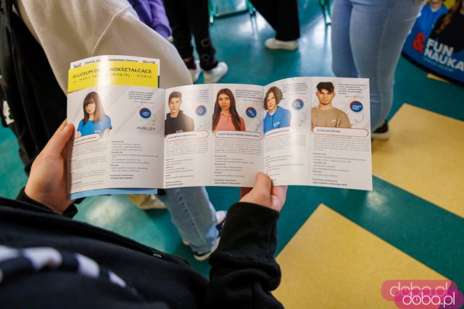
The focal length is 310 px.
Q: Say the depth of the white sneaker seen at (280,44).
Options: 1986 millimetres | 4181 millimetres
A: 1986 millimetres
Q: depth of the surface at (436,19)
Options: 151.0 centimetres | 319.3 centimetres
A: 151.0 centimetres
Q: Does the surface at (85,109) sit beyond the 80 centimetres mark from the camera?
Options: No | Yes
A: No
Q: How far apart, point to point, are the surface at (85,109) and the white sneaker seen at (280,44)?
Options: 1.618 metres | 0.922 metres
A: 1.618 metres
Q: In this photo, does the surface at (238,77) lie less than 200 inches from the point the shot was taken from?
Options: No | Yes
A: Yes
